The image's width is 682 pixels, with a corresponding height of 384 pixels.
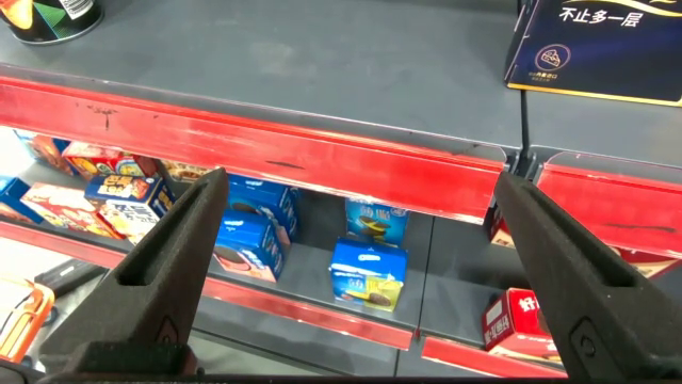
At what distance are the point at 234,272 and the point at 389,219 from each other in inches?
11.32

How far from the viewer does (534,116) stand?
0.208 m

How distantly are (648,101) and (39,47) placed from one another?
1.410ft

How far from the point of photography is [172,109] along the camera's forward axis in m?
0.233

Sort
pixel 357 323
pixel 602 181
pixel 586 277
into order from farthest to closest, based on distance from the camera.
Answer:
pixel 357 323 > pixel 602 181 > pixel 586 277

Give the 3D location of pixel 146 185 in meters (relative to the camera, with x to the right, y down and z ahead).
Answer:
(-0.308, -0.010, 0.556)

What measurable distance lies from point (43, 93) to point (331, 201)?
48.8 centimetres

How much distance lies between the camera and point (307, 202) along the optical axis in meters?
0.690

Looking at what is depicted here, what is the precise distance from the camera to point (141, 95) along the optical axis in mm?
241

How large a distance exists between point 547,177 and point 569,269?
0.129 m

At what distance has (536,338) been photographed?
1.448 ft

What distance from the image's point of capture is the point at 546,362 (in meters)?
0.508

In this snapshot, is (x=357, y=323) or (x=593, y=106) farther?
(x=357, y=323)

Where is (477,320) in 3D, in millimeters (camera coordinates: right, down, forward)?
(223, 208, 555)

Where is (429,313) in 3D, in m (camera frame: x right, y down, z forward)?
(0.149, 0.200, 0.567)

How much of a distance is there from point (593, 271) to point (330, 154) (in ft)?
0.525

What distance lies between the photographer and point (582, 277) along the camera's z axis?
78 millimetres

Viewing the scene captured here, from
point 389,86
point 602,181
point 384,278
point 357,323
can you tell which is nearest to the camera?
point 602,181

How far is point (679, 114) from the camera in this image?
0.664ft

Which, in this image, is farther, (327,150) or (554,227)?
(327,150)

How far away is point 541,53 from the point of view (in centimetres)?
20.3

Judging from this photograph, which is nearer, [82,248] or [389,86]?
[389,86]
